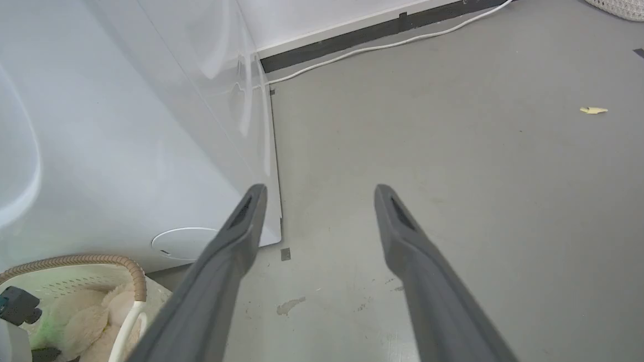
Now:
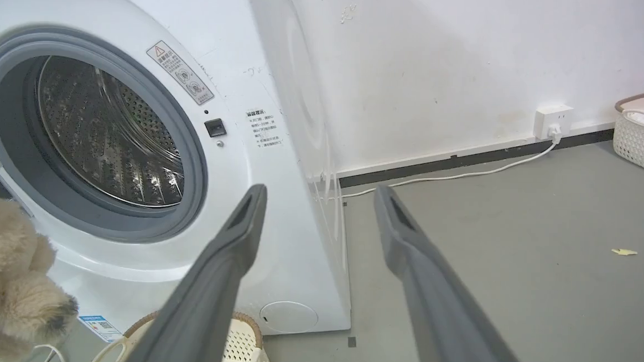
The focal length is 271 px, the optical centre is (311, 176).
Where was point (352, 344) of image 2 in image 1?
[286, 257]
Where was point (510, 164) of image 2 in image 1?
[467, 20]
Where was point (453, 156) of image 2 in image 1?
[403, 14]
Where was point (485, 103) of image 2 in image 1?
out of view
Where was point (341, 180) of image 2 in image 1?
[263, 62]
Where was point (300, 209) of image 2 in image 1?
[118, 74]
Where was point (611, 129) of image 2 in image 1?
out of view
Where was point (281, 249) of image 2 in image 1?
[129, 158]
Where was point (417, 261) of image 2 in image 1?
on the gripper
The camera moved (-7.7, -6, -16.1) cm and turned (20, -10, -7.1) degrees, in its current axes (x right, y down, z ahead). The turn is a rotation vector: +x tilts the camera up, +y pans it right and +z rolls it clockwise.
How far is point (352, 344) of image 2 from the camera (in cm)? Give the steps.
Match in image 1: (286, 257)
Lens distortion: small
With the camera's turn undone = (286, 257) rotated by (-20, 10, 7.1) degrees = (315, 375)
Parallax in x = 315 − 352 = -37 px
Pixels from centre = 315 − 311 = 4 px
Depth = (focal length × move right − pixels from centre × move ahead) ÷ parallax = (271 × (-7.7) − 4 × (-16.1)) ÷ (-37) = (-2086.7 − (-64.4)) ÷ (-37) = -2022.3 ÷ (-37) = 54.7 cm
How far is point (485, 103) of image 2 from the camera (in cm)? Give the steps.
Match in image 1: out of view, so can't triangulate
Depth ≈ 80.6 cm
